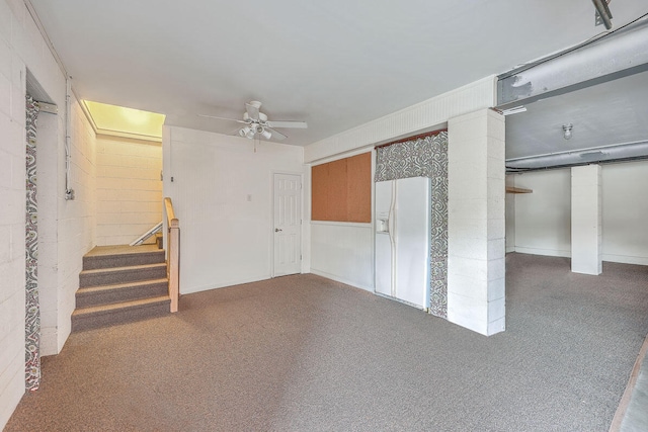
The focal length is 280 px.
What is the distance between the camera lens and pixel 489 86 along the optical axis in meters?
2.96

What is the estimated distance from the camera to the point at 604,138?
16.7 ft

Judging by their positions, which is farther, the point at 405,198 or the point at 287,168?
the point at 287,168

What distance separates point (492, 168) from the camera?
306 centimetres

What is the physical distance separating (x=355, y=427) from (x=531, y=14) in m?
3.08

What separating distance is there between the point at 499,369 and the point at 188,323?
3.33 metres

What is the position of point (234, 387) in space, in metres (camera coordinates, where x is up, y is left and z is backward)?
(-1.33, 0.69, -2.17)

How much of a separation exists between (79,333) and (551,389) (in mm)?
4604

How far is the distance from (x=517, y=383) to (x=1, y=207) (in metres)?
3.75

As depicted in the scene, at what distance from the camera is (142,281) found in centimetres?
395

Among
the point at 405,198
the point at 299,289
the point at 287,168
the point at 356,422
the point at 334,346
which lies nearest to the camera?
the point at 356,422

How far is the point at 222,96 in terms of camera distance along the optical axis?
11.3 feet

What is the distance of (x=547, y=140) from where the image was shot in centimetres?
522

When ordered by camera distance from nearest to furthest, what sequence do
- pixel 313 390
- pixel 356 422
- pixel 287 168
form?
pixel 356 422 < pixel 313 390 < pixel 287 168

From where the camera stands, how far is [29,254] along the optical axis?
2248mm

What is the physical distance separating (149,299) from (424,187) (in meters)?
3.97

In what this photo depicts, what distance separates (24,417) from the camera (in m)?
1.86

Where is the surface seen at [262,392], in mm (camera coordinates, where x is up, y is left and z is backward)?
(-1333, 463, -2121)

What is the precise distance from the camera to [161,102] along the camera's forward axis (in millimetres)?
3631

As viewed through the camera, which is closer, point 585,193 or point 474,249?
point 474,249

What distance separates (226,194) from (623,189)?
32.6 feet

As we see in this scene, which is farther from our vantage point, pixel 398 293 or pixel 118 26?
pixel 398 293

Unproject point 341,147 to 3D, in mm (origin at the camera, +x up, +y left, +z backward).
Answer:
(1236, -318, -5035)
